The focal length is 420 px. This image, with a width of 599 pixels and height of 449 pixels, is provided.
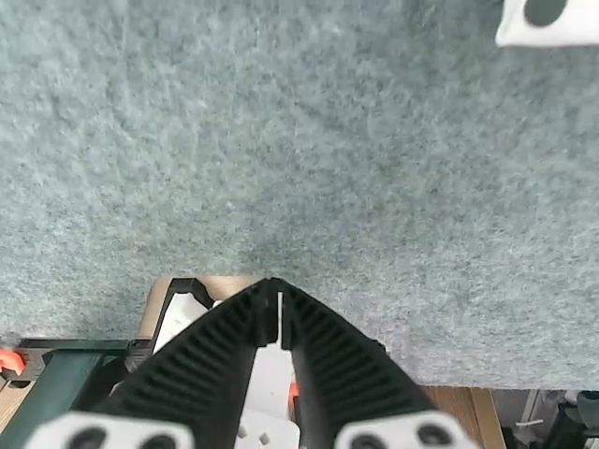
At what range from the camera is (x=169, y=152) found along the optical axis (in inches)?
6.99

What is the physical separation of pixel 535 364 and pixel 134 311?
0.23 meters

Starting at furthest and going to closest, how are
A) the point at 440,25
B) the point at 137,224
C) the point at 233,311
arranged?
the point at 137,224, the point at 440,25, the point at 233,311

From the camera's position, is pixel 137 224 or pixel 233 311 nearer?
pixel 233 311

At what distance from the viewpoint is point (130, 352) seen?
26.6cm

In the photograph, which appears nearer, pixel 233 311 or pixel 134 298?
pixel 233 311

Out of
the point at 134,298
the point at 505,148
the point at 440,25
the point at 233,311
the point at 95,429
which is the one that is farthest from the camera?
the point at 134,298

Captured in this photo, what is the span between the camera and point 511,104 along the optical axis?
152mm

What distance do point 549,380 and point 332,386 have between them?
0.21 m

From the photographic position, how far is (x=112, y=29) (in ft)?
0.49

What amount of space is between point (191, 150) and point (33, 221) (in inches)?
3.86

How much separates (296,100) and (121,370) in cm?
21.8

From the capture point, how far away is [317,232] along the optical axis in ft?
0.64

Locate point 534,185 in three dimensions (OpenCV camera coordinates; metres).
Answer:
(0.091, -0.016, 0.170)

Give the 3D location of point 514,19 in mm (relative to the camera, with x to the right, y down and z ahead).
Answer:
(55, -55, 113)

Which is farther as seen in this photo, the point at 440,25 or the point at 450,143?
the point at 450,143

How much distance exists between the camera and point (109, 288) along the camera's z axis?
9.21 inches

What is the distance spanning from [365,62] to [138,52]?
0.08 meters

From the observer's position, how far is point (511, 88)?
0.15 m

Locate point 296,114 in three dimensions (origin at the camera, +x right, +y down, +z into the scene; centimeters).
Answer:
(-0.5, -4.2, 16.1)

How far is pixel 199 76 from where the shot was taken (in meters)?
0.16

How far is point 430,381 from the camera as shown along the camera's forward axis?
0.26 m

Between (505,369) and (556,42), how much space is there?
0.619 feet
